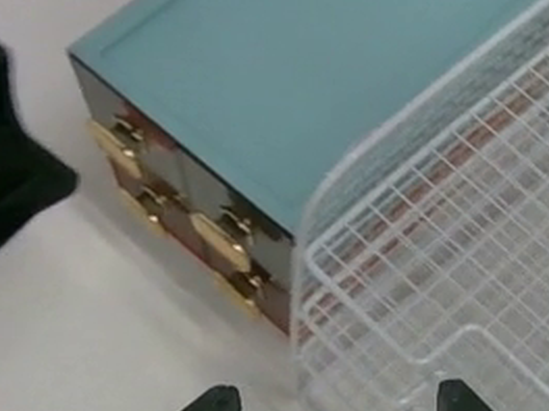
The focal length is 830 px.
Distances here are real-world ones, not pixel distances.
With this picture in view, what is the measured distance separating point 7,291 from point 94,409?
0.098 m

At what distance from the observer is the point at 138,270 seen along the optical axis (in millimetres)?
537

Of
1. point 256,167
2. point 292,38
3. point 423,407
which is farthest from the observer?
point 423,407

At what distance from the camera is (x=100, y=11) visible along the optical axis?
643 millimetres

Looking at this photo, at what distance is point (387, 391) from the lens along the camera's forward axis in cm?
49.1

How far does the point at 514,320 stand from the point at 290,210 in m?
0.202

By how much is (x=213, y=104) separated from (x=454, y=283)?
0.666 ft

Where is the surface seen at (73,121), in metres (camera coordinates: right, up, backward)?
(-0.137, 0.057, -0.595)

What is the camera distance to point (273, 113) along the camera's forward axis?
41.8 centimetres

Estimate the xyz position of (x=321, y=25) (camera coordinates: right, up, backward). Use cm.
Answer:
(2.6, 9.4, -44.6)

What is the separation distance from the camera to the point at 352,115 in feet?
1.367

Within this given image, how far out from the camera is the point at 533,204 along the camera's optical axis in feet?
1.802

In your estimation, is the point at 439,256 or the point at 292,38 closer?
the point at 292,38

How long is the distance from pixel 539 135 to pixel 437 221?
4.00 inches

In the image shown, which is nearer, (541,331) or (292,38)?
(292,38)

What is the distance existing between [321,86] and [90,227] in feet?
0.675

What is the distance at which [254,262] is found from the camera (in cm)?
43.6

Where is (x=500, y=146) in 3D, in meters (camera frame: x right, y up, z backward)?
(0.155, 0.041, -0.558)

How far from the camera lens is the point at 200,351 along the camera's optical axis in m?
0.509

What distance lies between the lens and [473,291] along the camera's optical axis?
0.519 m

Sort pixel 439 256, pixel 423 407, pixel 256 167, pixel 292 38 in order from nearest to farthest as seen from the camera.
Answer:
pixel 256 167 → pixel 292 38 → pixel 423 407 → pixel 439 256

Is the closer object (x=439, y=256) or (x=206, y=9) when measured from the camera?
(x=206, y=9)
